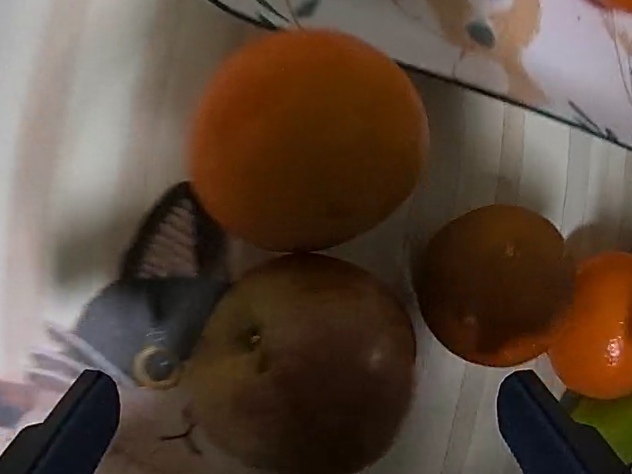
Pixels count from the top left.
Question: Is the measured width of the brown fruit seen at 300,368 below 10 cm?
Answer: yes

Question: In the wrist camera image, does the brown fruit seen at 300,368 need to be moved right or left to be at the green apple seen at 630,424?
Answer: right

